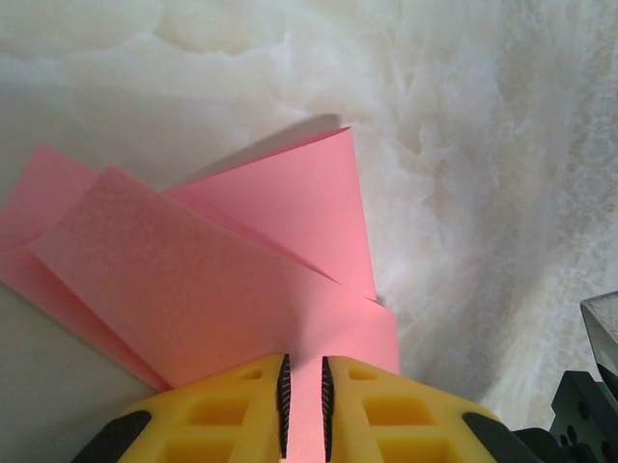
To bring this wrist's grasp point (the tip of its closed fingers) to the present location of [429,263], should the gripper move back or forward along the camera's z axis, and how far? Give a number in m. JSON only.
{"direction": "forward", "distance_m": 0.046}

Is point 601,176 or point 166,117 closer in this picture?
point 166,117

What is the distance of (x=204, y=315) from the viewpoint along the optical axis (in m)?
0.076

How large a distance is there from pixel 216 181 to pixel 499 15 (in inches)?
5.56

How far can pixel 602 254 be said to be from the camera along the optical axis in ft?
1.202

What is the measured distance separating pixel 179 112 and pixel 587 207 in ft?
1.102

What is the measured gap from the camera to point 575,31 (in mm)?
211

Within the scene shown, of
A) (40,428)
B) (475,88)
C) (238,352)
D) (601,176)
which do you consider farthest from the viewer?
(601,176)

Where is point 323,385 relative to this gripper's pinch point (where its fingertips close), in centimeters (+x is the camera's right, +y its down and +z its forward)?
(0.4, 0.2, -0.2)

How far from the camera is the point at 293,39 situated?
0.275 ft

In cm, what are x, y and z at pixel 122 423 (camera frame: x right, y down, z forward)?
(-2.9, 3.0, 6.0)

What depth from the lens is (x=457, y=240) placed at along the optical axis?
0.153 meters

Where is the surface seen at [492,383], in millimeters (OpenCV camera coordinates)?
(105, 82, 208)

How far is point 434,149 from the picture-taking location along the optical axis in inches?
5.12

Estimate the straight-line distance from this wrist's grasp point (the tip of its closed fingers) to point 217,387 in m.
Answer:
0.027

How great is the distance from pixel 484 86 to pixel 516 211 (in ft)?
0.241

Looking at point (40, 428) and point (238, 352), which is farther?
point (238, 352)

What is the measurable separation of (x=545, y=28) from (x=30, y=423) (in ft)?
0.787

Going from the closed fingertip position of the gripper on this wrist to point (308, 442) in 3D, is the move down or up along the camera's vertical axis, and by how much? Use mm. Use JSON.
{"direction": "down", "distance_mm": 26}

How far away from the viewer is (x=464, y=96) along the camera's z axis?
0.139 m

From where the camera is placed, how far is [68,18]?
0.184ft

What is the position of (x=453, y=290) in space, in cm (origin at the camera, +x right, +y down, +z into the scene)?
(6.2, 2.3, 15.7)

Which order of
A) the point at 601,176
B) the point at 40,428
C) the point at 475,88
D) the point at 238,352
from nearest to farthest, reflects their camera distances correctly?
the point at 40,428
the point at 238,352
the point at 475,88
the point at 601,176

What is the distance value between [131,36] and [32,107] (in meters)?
0.020

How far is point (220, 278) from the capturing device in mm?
78
